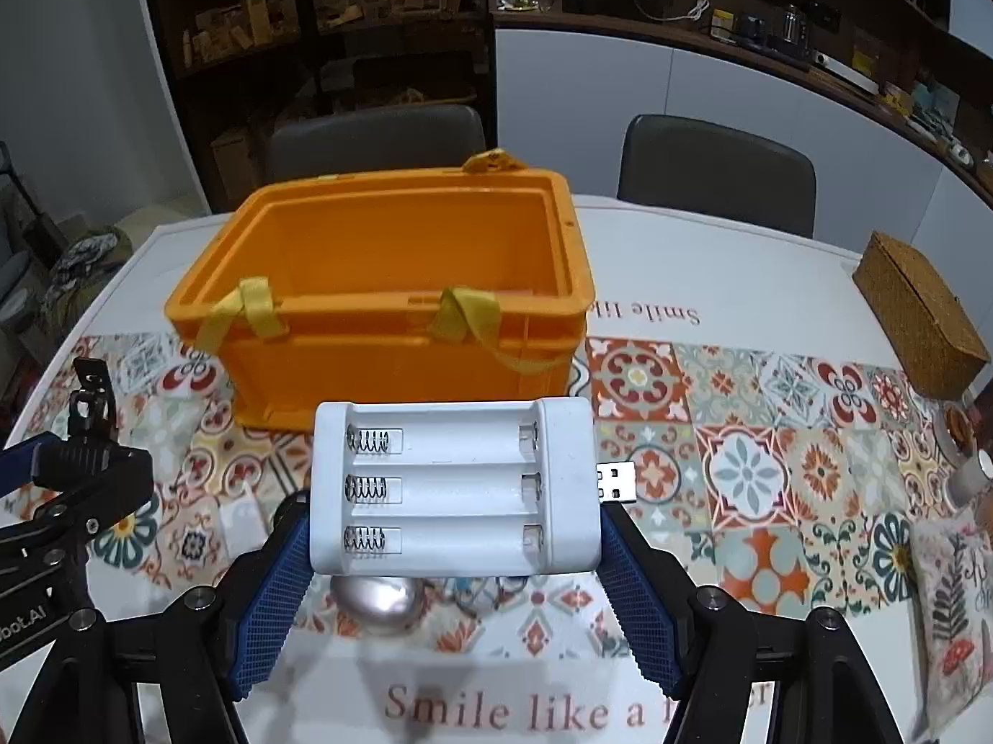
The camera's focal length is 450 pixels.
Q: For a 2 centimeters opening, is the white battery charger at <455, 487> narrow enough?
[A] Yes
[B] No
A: B
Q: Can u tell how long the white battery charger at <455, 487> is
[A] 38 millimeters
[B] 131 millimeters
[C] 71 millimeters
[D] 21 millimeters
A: C
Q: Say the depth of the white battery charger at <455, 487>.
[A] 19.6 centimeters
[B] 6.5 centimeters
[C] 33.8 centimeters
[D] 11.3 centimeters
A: D
